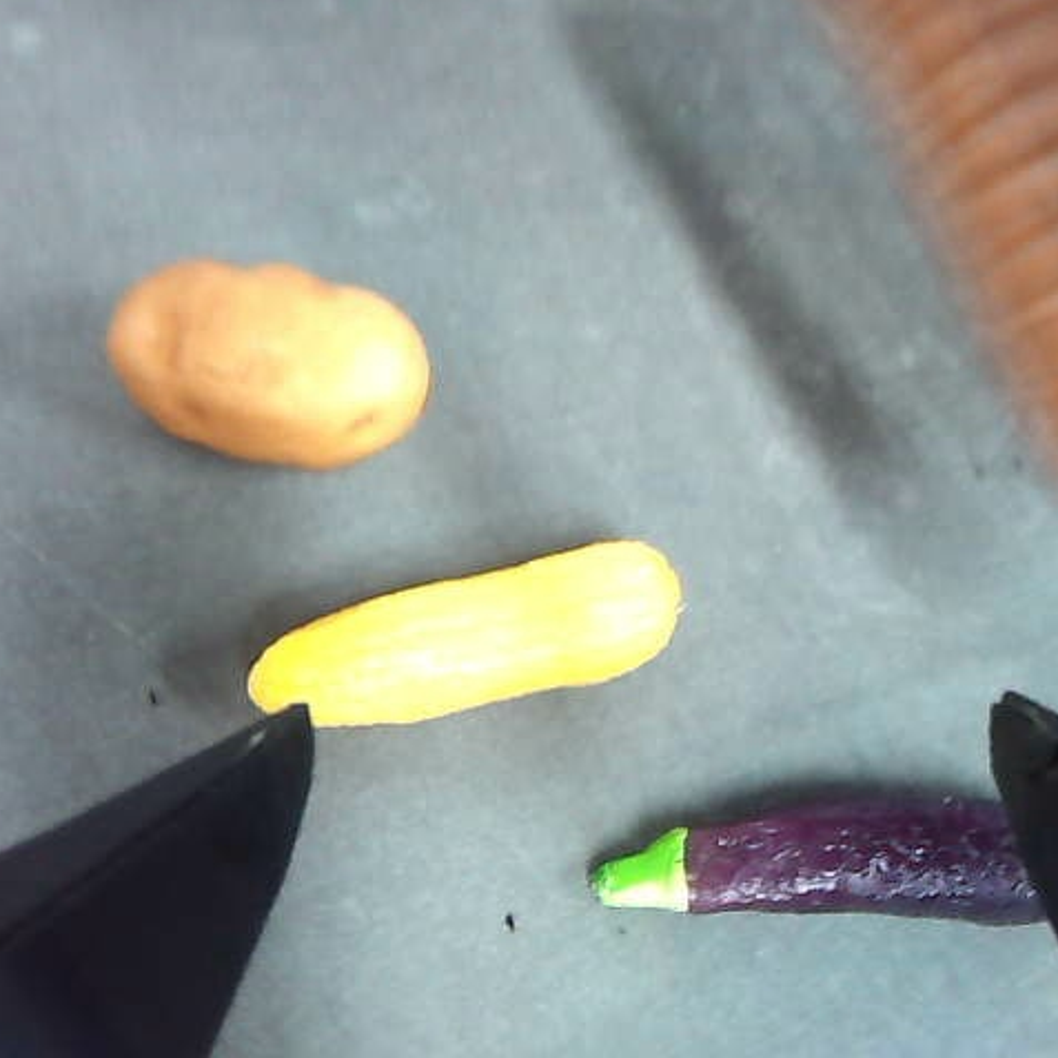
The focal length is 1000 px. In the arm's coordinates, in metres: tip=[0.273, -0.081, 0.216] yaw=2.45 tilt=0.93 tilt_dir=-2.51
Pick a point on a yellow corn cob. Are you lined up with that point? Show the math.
Yellow corn cob: at (582, 615)
Where the gripper would land, going straight down: (448, 950)
Error right in the image ≈ 0.026 m
Error up in the image ≈ 0.090 m
Image right, in the arm's axes = (cos(yaw), sin(yaw)) = (cos(2.45), sin(2.45)) = (-0.770, 0.638)
Image up, in the arm's axes = (-sin(yaw), cos(yaw)) = (-0.638, -0.770)
Move = error right · image right + error up · image up = 0.026 · (-0.770, 0.638) + 0.090 · (-0.638, -0.770) = (-0.077, -0.053) m
Goal = tip + move = (0.273, -0.081) + (-0.077, -0.053) = (0.196, -0.134) m
Length of the move = √((-0.077)² + (-0.053)²) = 0.093 m
Lined up (within 0.02 m)? 0.093 ≥ 0.02, so no
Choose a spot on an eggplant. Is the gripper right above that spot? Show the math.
Eggplant: at (932, 857)
Where the gripper would land, going straight down: (448, 950)
Error right in the image ≈ 0.147 m
Error up in the image ≈ 0.028 m
Image right, in the arm's axes = (cos(yaw), sin(yaw)) = (cos(2.45), sin(2.45)) = (-0.770, 0.638)
Image up, in the arm's axes = (-sin(yaw), cos(yaw)) = (-0.638, -0.770)
Move = error right · image right + error up · image up = 0.147 · (-0.770, 0.638) + 0.028 · (-0.638, -0.770) = (-0.131, 0.072) m
Goal = tip + move = (0.273, -0.081) + (-0.131, 0.072) = (0.142, -0.009) m
Length of the move = √((-0.131)² + 0.072²) = 0.149 m
Lined up (within 0.02 m)? 0.149 ≥ 0.02, so no
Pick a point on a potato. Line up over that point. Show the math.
Potato: at (267, 364)
Where the gripper would land, going straight down: (448, 950)
Error right in the image ≈ -0.076 m
Error up in the image ≈ 0.149 m
Image right, in the arm's axes = (cos(yaw), sin(yaw)) = (cos(2.45), sin(2.45)) = (-0.770, 0.638)
Image up, in the arm's axes = (-sin(yaw), cos(yaw)) = (-0.638, -0.770)
Move = error right · image right + error up · image up = -0.076 · (-0.770, 0.638) + 0.149 · (-0.638, -0.770) = (-0.037, -0.163) m
Goal = tip + move = (0.273, -0.081) + (-0.037, -0.163) = (0.236, -0.244) m
Length of the move = √((-0.037)² + (-0.163)²) = 0.167 m
Lined up before the move (within 0.02 m)? 0.167 ≥ 0.02, so no
